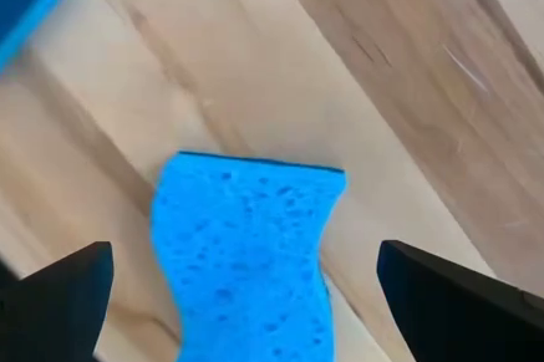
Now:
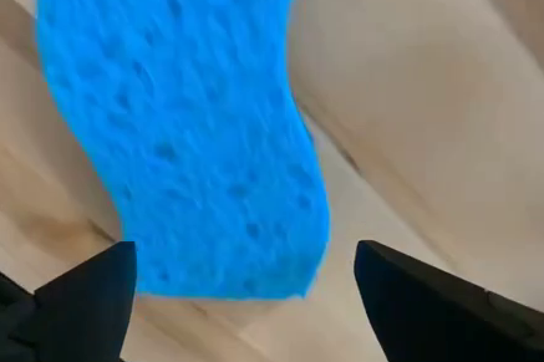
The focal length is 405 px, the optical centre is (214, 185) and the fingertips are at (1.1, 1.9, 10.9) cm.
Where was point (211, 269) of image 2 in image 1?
out of view
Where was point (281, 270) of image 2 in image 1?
out of view
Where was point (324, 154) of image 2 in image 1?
[336, 303]
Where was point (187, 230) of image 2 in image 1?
[228, 343]
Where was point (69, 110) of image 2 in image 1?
[162, 254]
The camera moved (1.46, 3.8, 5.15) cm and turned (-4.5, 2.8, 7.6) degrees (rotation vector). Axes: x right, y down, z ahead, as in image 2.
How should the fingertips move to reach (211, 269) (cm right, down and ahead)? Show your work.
In image 1: out of view, so can't triangulate
Estimated depth ≈ 12.8 cm
Right of the camera = (x − centre x) × depth ÷ focal length = (211 − 214) × 12.8 ÷ 405 = -0.1 cm
Down from the camera = (y − centre y) × depth ÷ focal length = (269 − 185) × 12.8 ÷ 405 = 2.7 cm
Offset = (right, down, depth) − fingertips = (-0.1, 2.7, 12.8) − (1.1, 1.9, 10.9) = (-1.2, 0.8, 1.9) cm
Between the fingers? maybe
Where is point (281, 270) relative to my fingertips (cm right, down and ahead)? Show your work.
In image 1: out of view, so can't triangulate
Estimated depth ≈ 12.4 cm
Right of the camera = (x − centre x) × depth ÷ focal length = (281 − 214) × 12.4 ÷ 405 = 2.1 cm
Down from the camera = (y − centre y) × depth ÷ focal length = (270 − 185) × 12.4 ÷ 405 = 2.6 cm
Offset = (right, down, depth) − fingertips = (2.1, 2.6, 12.4) − (1.1, 1.9, 10.9) = (1.0, 0.7, 1.5) cm
Between the fingers? maybe
